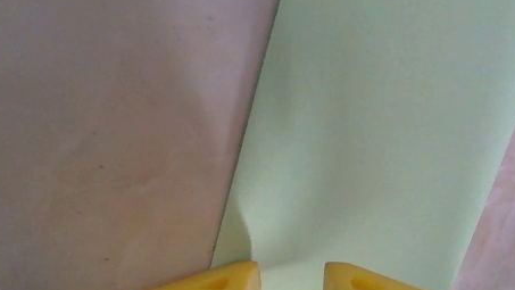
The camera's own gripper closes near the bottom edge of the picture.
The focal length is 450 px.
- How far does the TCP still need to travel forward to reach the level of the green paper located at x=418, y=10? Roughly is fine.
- About 0.03 m.
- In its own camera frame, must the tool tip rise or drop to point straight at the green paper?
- Up.
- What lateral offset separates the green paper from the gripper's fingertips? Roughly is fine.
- Right: 0.03 m.
